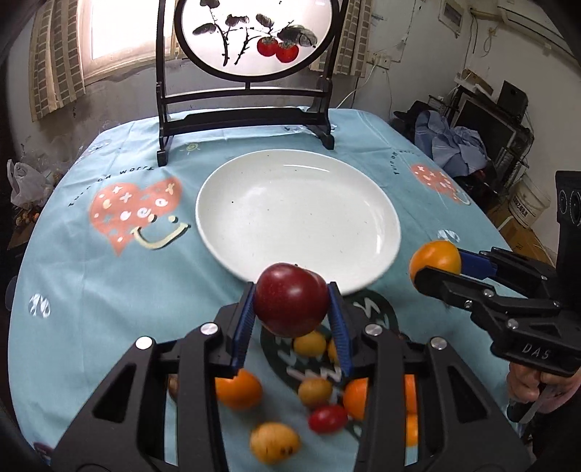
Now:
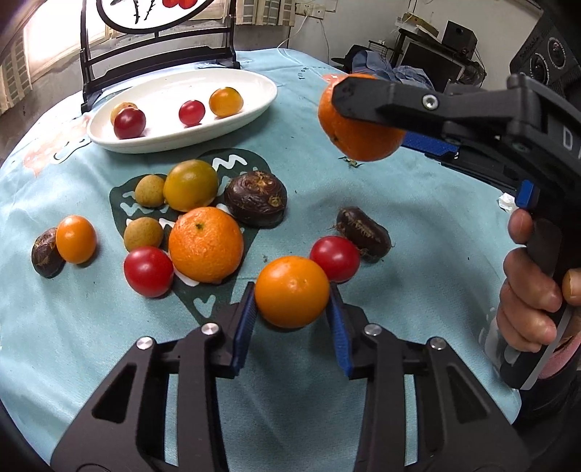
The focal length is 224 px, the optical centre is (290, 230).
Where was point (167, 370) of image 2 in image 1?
on the gripper
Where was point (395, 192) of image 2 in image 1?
[469, 329]
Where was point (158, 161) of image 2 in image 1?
hidden
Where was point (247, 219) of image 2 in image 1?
hidden
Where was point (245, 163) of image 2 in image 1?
[378, 310]
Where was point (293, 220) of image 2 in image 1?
hidden
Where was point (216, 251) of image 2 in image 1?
hidden
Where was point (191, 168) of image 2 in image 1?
hidden
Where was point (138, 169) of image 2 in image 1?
hidden
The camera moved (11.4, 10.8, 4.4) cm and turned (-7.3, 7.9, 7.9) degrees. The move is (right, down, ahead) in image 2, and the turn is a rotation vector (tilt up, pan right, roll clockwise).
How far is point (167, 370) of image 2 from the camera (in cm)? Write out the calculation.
Same point in image 1: it moves with the camera, so can't triangulate
Estimated depth ≈ 6.2 cm
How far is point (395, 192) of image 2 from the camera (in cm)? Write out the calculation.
Same point in image 1: (469, 329)
Lens distortion: too large to triangulate
Estimated depth ≈ 20.0 cm
